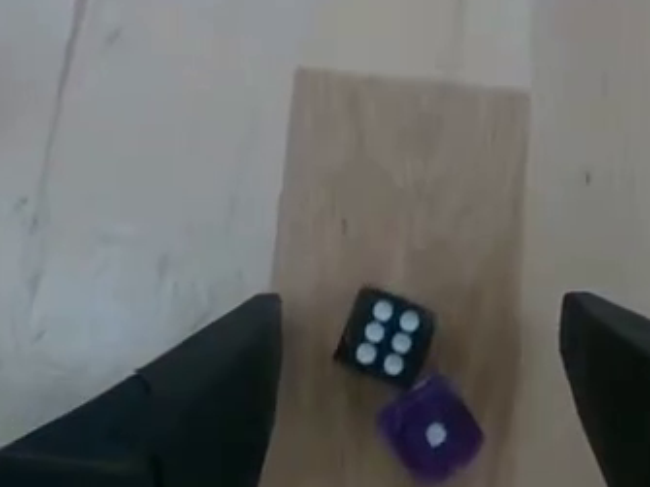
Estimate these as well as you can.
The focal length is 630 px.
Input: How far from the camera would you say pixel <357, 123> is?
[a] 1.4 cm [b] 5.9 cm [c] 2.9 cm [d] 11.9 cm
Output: d
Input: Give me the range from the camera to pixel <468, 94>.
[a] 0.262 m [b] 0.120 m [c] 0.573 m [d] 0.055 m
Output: b
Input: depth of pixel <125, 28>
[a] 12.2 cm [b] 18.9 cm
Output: a
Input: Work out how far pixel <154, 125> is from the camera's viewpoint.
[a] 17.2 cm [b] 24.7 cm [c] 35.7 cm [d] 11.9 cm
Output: d
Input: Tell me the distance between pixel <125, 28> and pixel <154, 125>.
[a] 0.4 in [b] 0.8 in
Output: b
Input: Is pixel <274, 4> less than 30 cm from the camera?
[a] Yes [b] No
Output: a
